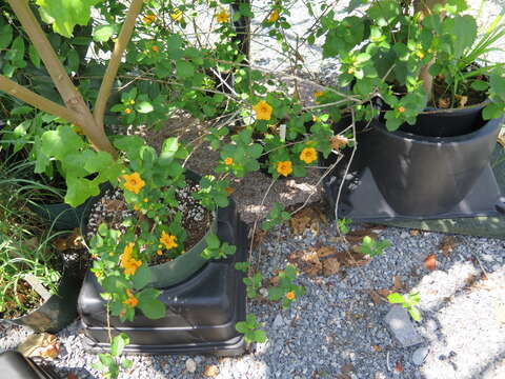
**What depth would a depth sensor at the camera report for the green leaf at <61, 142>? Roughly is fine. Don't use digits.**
One hundred thirteen centimetres.

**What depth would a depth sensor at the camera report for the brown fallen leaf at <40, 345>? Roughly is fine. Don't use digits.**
One hundred fifty-six centimetres.

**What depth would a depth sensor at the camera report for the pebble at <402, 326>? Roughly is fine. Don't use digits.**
One hundred fifty-one centimetres.

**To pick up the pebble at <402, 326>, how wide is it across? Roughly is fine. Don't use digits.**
Five centimetres.

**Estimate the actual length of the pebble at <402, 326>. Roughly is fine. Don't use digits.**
Ten centimetres.

